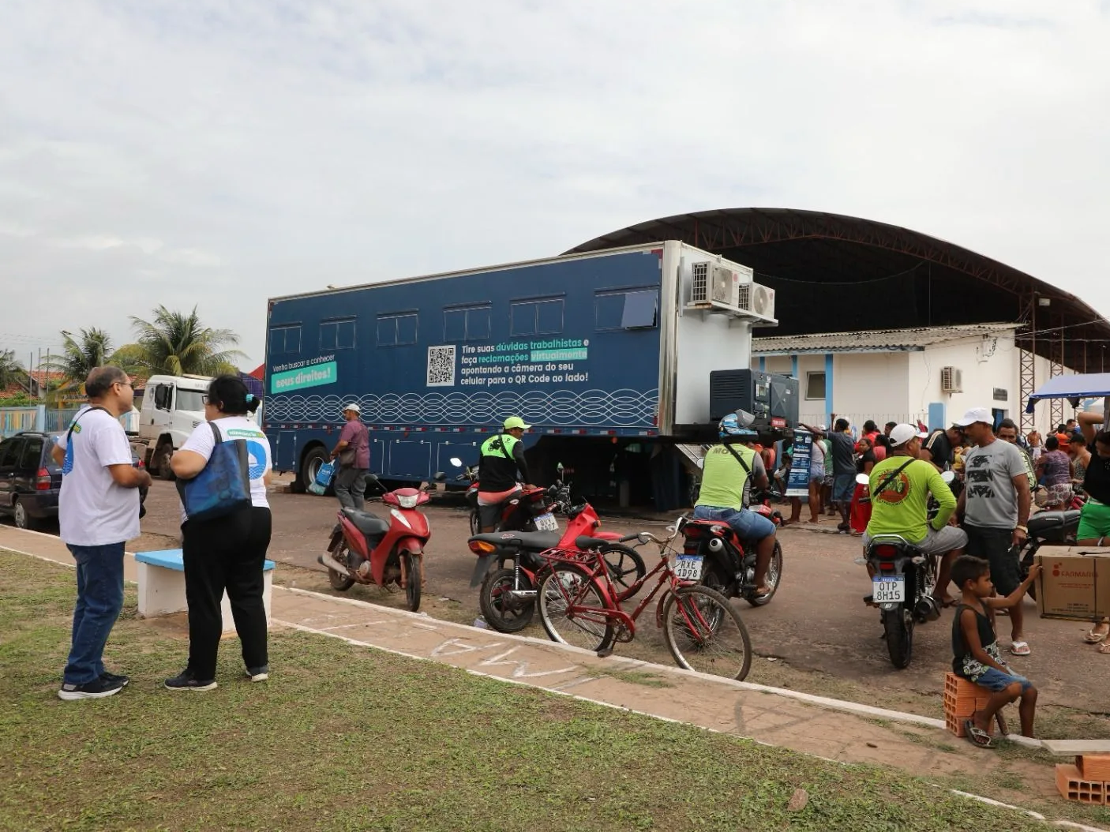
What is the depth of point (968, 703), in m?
4.37
